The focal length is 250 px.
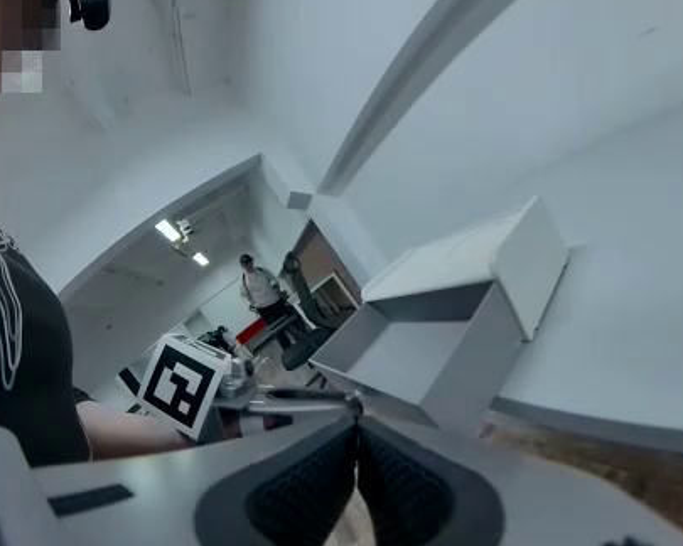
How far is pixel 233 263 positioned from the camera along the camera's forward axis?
5513mm

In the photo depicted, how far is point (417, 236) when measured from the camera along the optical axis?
5.679ft

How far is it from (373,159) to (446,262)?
5.014 feet

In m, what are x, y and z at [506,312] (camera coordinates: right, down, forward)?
(0.129, 0.030, 0.175)

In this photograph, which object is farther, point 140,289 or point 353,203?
point 140,289

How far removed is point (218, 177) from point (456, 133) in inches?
73.22

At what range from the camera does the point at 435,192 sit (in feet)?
4.500

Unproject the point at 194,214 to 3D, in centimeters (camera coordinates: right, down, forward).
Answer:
(-219.0, -88.0, 353.3)

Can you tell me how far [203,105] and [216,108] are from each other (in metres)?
0.136

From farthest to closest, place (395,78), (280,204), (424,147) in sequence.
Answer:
(280,204), (424,147), (395,78)

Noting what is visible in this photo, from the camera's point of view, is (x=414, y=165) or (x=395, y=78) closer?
(x=395, y=78)

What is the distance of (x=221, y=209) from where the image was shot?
4.197 metres

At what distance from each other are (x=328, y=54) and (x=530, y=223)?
1480 millimetres

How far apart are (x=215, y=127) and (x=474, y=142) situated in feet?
6.983

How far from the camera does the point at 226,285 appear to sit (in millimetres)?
5435

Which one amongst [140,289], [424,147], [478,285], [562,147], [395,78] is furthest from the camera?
[140,289]

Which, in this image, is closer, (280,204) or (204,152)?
(204,152)

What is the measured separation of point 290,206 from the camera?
2.394 metres

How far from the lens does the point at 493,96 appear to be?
2.661 feet

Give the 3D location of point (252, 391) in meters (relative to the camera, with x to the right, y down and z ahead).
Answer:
(-0.088, 0.114, 0.227)

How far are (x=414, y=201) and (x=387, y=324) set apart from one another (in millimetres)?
1330

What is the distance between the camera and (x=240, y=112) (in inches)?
82.98

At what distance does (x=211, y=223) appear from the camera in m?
4.425
